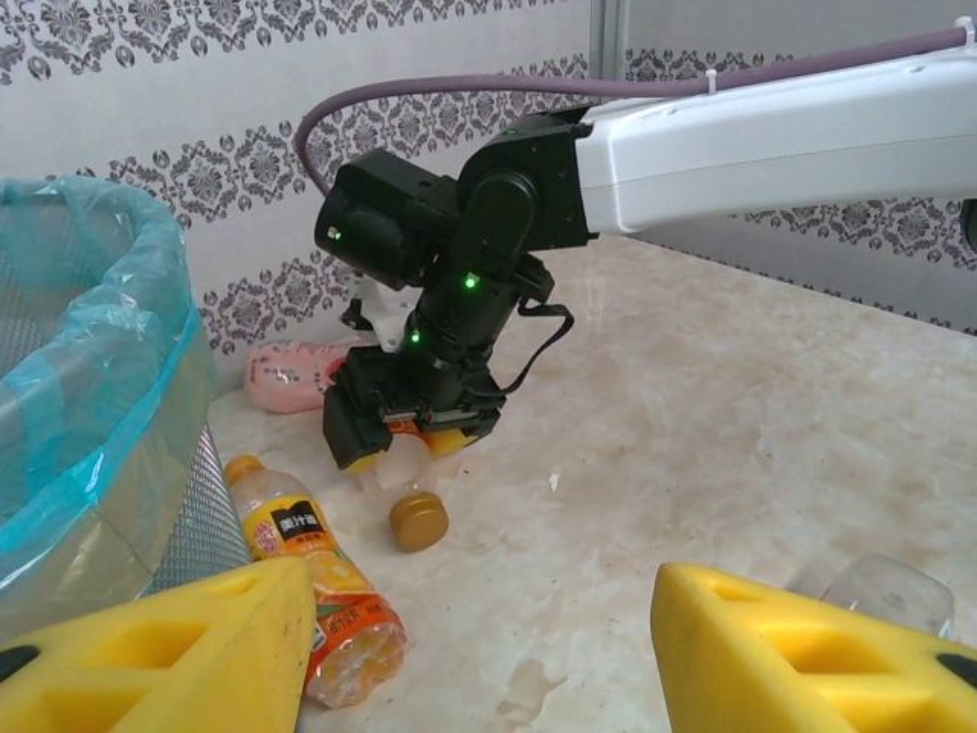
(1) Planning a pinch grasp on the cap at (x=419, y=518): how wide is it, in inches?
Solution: 1.5in.
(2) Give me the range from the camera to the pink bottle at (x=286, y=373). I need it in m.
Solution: 0.544m.
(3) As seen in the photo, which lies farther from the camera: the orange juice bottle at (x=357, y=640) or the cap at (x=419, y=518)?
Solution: The cap.
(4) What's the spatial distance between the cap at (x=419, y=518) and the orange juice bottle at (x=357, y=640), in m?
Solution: 0.106m.
